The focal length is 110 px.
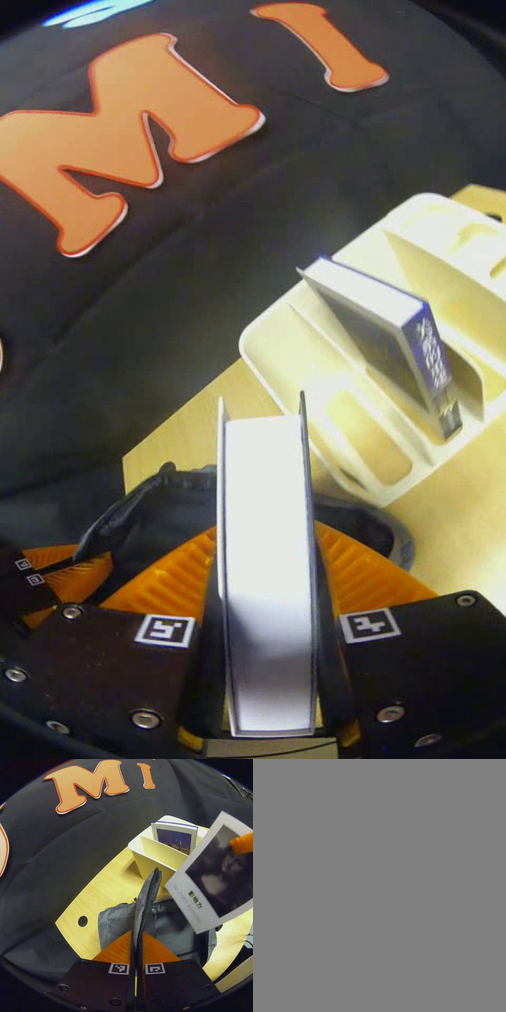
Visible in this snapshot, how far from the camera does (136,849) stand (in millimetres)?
413

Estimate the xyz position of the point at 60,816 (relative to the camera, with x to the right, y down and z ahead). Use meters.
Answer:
(-0.237, -0.275, 0.266)

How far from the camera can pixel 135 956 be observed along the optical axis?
0.280ft

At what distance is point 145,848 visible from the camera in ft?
1.44

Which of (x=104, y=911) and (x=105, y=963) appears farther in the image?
(x=104, y=911)

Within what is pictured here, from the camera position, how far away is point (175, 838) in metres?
0.34

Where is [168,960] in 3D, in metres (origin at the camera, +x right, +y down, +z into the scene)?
(0.035, 0.074, 0.072)

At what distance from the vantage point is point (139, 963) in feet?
0.24

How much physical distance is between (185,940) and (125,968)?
0.33 m

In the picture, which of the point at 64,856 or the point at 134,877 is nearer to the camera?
the point at 64,856

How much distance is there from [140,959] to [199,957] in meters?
0.34

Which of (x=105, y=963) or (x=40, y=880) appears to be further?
(x=40, y=880)

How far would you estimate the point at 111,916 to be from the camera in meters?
0.40

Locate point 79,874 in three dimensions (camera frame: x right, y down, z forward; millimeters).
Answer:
(-226, -59, 500)

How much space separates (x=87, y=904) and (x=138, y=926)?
17.54 inches

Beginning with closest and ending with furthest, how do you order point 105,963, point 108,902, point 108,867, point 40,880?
point 105,963
point 40,880
point 108,902
point 108,867

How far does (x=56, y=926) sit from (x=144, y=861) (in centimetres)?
58.8

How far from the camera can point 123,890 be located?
50.7 centimetres

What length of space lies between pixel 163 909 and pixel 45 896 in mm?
483

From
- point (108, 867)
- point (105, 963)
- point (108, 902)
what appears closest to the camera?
point (105, 963)

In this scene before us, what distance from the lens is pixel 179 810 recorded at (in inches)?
26.28

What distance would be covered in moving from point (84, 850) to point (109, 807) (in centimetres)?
25.8

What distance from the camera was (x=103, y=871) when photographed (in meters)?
0.61
